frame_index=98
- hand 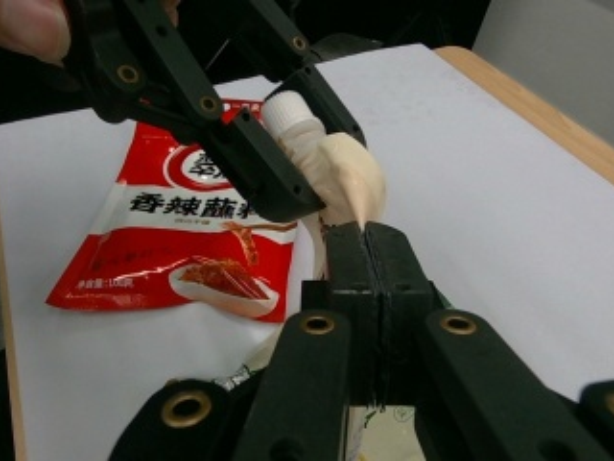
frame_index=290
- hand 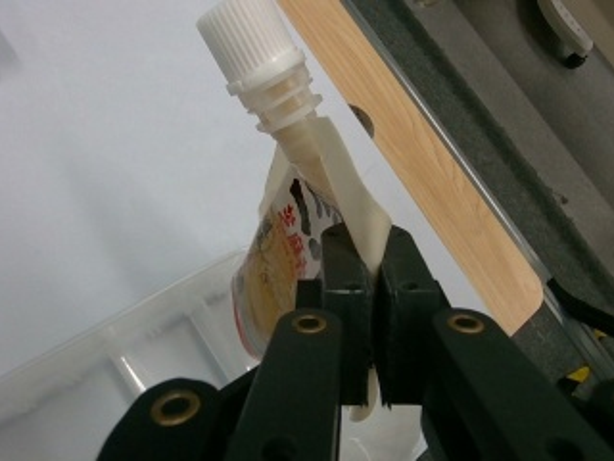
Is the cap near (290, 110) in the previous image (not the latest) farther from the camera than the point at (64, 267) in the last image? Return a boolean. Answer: False
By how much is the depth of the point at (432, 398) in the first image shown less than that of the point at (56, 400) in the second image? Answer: 18.0 cm
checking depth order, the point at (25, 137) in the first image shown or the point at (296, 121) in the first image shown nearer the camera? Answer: The point at (296, 121) in the first image shown
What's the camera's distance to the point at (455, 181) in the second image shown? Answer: About 42.0 cm
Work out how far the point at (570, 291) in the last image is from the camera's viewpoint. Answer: About 119.7 cm
